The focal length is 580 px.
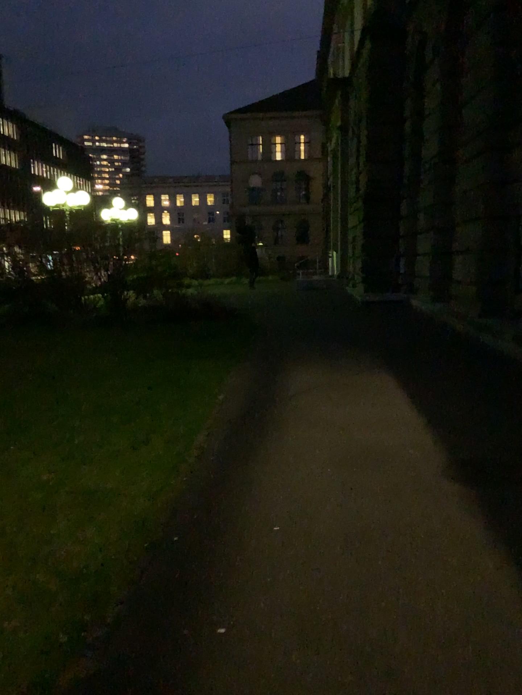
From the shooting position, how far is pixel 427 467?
12.5 ft

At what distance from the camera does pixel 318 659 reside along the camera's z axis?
6.87 feet

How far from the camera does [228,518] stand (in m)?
3.21

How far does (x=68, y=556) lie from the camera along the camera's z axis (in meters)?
2.80

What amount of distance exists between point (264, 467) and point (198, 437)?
84 centimetres

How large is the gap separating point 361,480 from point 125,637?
1.84 m

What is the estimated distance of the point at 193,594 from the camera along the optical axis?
8.22 feet

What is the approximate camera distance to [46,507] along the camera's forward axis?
3309mm

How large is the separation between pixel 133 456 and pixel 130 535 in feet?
3.76

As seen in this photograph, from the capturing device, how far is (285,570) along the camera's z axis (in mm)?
2662

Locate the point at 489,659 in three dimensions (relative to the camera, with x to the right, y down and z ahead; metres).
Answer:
(0.82, 1.14, 2.06)

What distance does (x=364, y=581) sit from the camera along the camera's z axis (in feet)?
8.37

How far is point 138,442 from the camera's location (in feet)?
14.5

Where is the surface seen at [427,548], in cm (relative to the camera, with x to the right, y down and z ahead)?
(81, 101, 280)

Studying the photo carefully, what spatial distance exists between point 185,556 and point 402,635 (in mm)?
1106

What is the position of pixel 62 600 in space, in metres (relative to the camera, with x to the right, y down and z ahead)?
(-0.84, 1.11, 2.46)
